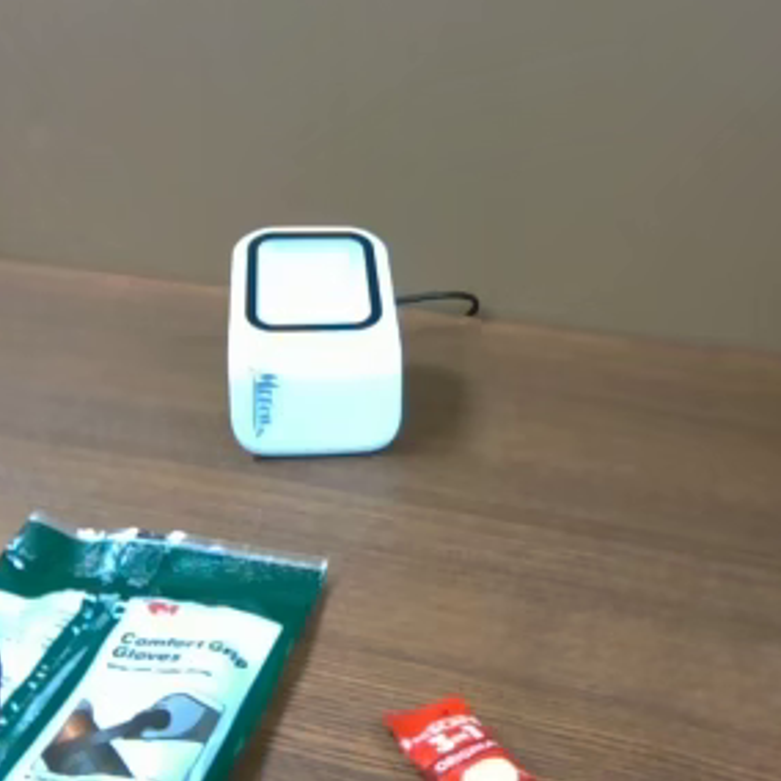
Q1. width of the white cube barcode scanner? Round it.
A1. approximately 0.09 meters

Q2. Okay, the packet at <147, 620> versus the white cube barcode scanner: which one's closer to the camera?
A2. the packet

